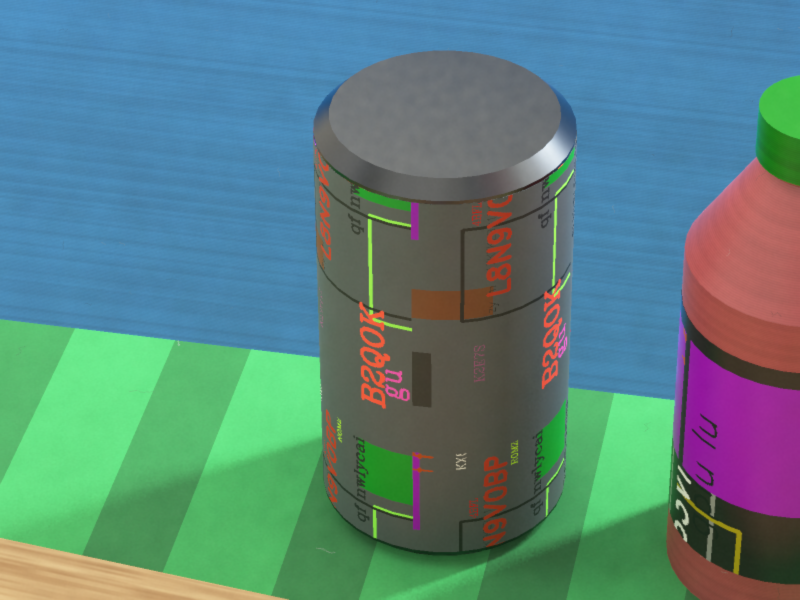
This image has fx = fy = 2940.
At what distance from the camera does the can near (444,298) appear?
A) 0.726 metres B) 2.098 metres C) 3.567 metres D) 1.234 metres
A) 0.726 metres
Less than 2 metres between the lens and the spot at (11,331)?
A) No B) Yes
B) Yes
The spot at (33,99) — depth?
A) 1.140 metres B) 0.605 metres
A) 1.140 metres
